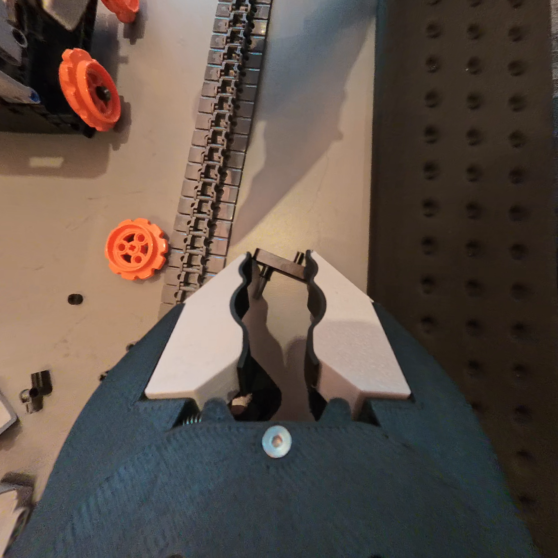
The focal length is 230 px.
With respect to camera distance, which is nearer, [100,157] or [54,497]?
[54,497]

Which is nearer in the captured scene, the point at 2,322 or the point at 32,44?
the point at 32,44

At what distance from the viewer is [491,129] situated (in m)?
0.133

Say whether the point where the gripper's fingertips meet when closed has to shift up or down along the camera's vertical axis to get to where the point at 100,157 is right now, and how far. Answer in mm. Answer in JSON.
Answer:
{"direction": "up", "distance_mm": 72}

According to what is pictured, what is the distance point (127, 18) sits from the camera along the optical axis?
16.4cm

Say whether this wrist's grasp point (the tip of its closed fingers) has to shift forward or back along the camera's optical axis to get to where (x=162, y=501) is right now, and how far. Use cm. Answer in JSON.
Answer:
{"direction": "back", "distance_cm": 11.0}

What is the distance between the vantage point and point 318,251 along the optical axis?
0.154m

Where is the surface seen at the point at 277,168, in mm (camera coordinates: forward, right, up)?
(160, -1, 75)

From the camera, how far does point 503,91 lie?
13.4 cm

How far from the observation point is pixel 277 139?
0.530 feet

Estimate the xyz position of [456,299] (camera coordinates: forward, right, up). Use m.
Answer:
(0.127, 0.097, -0.011)

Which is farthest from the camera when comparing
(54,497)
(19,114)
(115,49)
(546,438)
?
(115,49)

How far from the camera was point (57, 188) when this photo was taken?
0.167 meters

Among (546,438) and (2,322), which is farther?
(2,322)

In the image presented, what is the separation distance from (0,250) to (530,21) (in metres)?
0.369

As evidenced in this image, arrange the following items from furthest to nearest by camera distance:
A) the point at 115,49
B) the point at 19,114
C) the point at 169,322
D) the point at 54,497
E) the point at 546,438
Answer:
1. the point at 115,49
2. the point at 19,114
3. the point at 546,438
4. the point at 169,322
5. the point at 54,497

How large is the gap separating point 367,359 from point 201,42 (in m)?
0.235

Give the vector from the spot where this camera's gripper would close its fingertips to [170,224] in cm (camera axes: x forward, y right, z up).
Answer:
(0.9, -7.4, 2.2)

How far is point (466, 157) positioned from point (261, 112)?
131mm

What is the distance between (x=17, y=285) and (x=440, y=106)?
0.297 meters

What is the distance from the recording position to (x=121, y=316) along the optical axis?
158 millimetres

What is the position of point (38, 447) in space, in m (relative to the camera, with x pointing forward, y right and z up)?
(0.154, -0.158, -0.111)

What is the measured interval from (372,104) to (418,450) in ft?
0.629

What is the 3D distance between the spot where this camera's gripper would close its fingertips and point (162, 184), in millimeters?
97

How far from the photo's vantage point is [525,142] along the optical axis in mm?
132

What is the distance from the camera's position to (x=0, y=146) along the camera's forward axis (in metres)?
0.172

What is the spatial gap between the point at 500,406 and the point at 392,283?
0.269 feet
